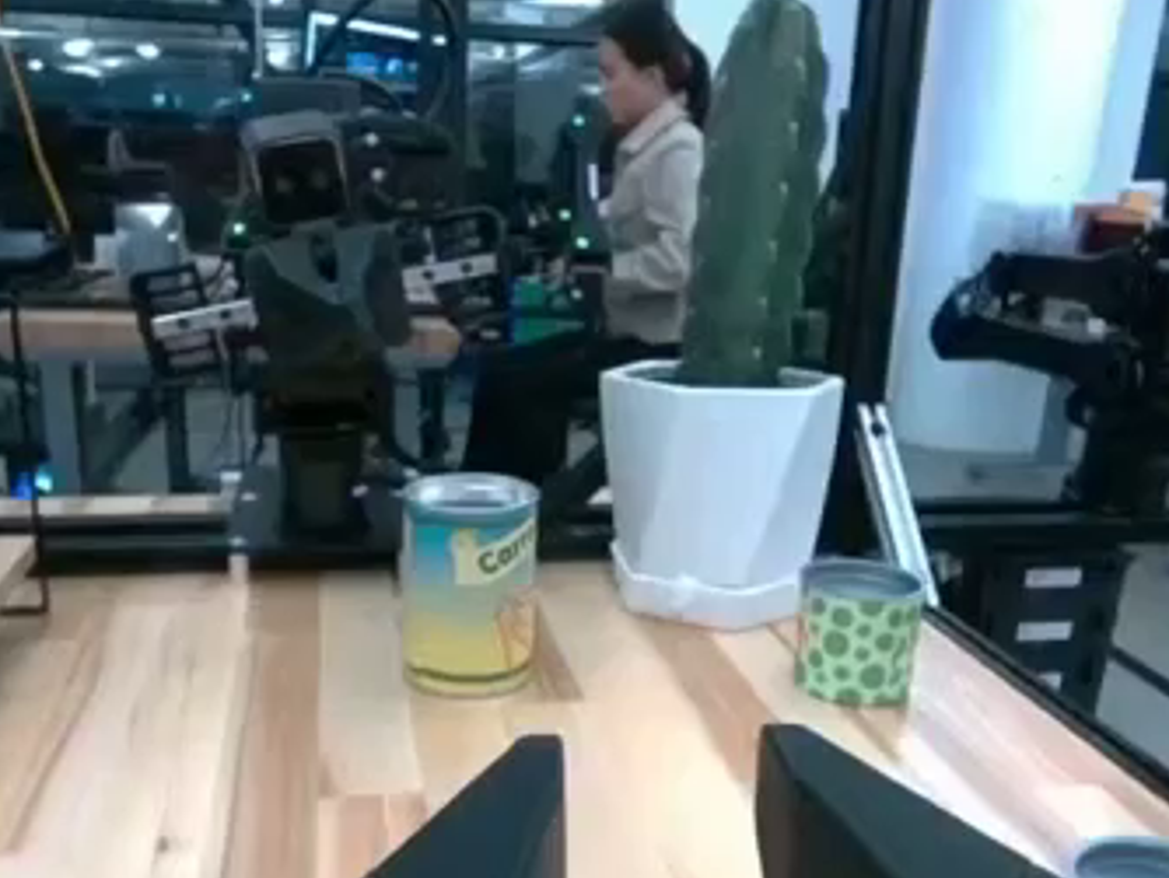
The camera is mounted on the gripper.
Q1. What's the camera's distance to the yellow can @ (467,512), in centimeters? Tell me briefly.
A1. In camera coordinates, the yellow can @ (467,512) has a depth of 53.8 cm.

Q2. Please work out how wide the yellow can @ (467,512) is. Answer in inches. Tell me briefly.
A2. For the yellow can @ (467,512), the width is 2.4 in.

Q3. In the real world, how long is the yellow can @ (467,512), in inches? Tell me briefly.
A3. In the real world, the longest dimension of the yellow can @ (467,512) is about 4.3 in.

